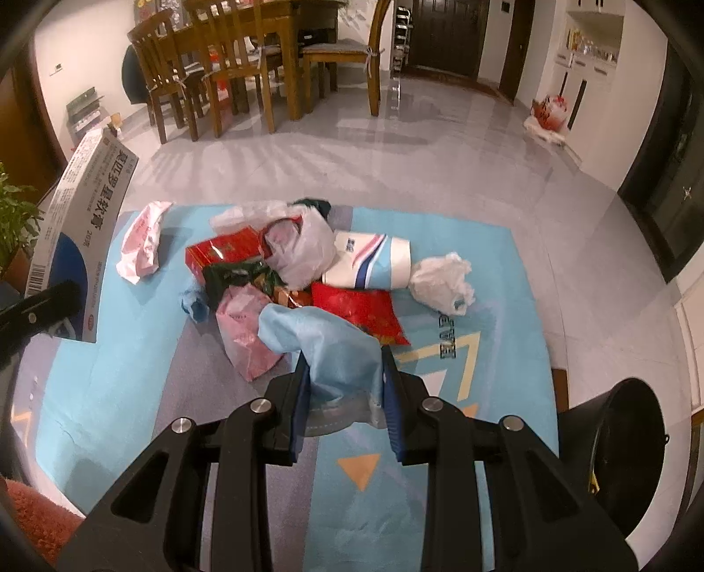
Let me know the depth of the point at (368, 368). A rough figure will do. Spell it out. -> nine centimetres
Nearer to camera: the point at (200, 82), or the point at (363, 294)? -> the point at (363, 294)
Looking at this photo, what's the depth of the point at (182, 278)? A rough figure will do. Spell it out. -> twenty-nine centimetres
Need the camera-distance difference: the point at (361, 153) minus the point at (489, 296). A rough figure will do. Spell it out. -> seventy-eight centimetres
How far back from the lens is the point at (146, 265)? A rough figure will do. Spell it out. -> twenty-seven centimetres
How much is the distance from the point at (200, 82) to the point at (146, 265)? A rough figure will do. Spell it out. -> one hundred forty-six centimetres
